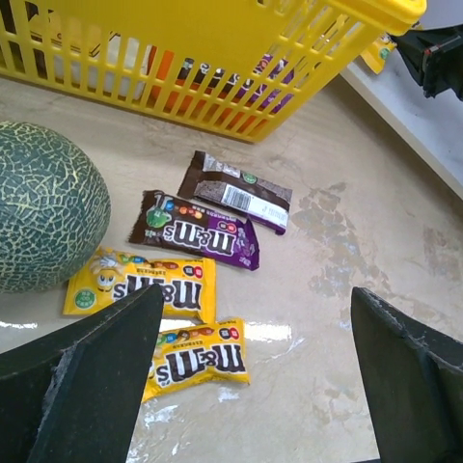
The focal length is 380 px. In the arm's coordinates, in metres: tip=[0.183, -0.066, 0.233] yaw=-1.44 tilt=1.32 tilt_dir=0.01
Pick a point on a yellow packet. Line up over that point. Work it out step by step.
Yellow packet: at (194, 356)
Going straight down, the gripper lands at: (153, 362)
Gap right in the image ≈ 0.029 m
Gap up in the image ≈ 0.003 m
Image right, in the arm's axes = (cos(yaw), sin(yaw)) = (cos(-1.44), sin(-1.44)) = (0.130, -0.991)
Image up, in the arm's axes = (-sin(yaw), cos(yaw)) = (0.991, 0.130)
Move = gap right · image right + gap up · image up = 0.029 · (0.130, -0.991) + 0.003 · (0.991, 0.130) = (0.007, -0.028) m
Target = tip + move = (0.183, -0.066) + (0.007, -0.028) = (0.190, -0.094) m
Distance to move = √(0.007² + (-0.028)²) = 0.029 m
Lined up before moving (within 0.02 m)? 0.029 ≥ 0.02, so no
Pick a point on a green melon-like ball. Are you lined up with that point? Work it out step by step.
Green melon-like ball: at (37, 207)
Going straight down, the gripper lands at: (153, 362)
Gap right in the image ≈ -0.099 m
Gap up in the image ≈ 0.070 m
Image right, in the arm's axes = (cos(yaw), sin(yaw)) = (cos(-1.44), sin(-1.44)) = (0.130, -0.991)
Image up, in the arm's axes = (-sin(yaw), cos(yaw)) = (0.991, 0.130)
Move = gap right · image right + gap up · image up = -0.099 · (0.130, -0.991) + 0.070 · (0.991, 0.130) = (0.057, 0.107) m
Target = tip + move = (0.183, -0.066) + (0.057, 0.107) = (0.240, 0.041) m
Distance to move = √(0.057² + 0.107²) = 0.121 m
Lined up (within 0.02 m)? 0.121 ≥ 0.02, so no
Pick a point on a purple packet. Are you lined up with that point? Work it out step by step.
Purple packet: at (170, 222)
Going straight down, the gripper lands at: (153, 362)
Gap right in the image ≈ -0.004 m
Gap up in the image ≈ 0.129 m
Image right, in the arm's axes = (cos(yaw), sin(yaw)) = (cos(-1.44), sin(-1.44)) = (0.130, -0.991)
Image up, in the arm's axes = (-sin(yaw), cos(yaw)) = (0.991, 0.130)
Move = gap right · image right + gap up · image up = -0.004 · (0.130, -0.991) + 0.129 · (0.991, 0.130) = (0.127, 0.021) m
Target = tip + move = (0.183, -0.066) + (0.127, 0.021) = (0.310, -0.045) m
Distance to move = √(0.127² + 0.021²) = 0.129 m
Lined up (within 0.02 m)? 0.129 ≥ 0.02, so no
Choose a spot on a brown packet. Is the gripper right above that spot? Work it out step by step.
Brown packet: at (213, 182)
Going straight down, the gripper lands at: (153, 362)
Gap right in the image ≈ 0.036 m
Gap up in the image ≈ 0.186 m
Image right, in the arm's axes = (cos(yaw), sin(yaw)) = (cos(-1.44), sin(-1.44)) = (0.130, -0.991)
Image up, in the arm's axes = (-sin(yaw), cos(yaw)) = (0.991, 0.130)
Move = gap right · image right + gap up · image up = 0.036 · (0.130, -0.991) + 0.186 · (0.991, 0.130) = (0.189, -0.011) m
Target = tip + move = (0.183, -0.066) + (0.189, -0.011) = (0.372, -0.077) m
Distance to move = √(0.189² + (-0.011)²) = 0.189 m
Lined up (within 0.02 m)? 0.189 ≥ 0.02, so no
